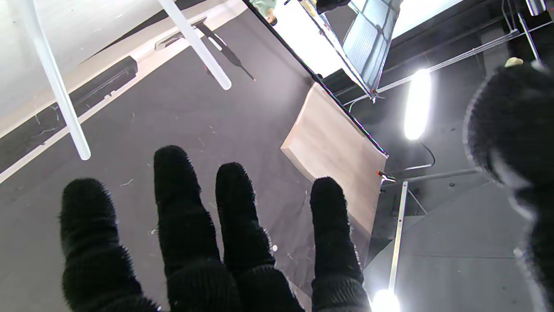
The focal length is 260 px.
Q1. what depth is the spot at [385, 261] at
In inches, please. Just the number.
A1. 84.1

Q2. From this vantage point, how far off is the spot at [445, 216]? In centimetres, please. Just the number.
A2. 208.6

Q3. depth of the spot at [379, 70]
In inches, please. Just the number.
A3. 78.8

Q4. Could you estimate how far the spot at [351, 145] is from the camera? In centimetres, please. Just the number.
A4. 125.4

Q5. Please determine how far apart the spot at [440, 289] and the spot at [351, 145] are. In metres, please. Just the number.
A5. 1.312

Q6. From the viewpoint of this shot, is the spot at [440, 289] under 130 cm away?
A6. No

